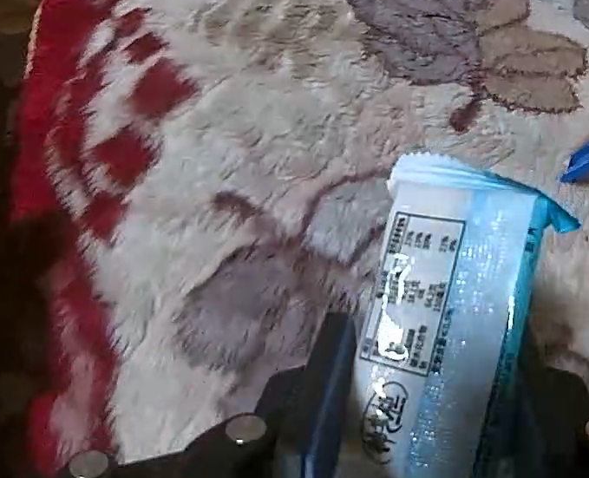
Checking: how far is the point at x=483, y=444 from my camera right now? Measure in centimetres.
9.2
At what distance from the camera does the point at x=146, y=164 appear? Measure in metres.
0.208
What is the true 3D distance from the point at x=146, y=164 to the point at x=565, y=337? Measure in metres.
0.169
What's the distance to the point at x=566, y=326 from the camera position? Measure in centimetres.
16.5
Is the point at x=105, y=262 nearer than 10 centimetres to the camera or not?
No
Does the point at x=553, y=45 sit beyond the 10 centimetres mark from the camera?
Yes
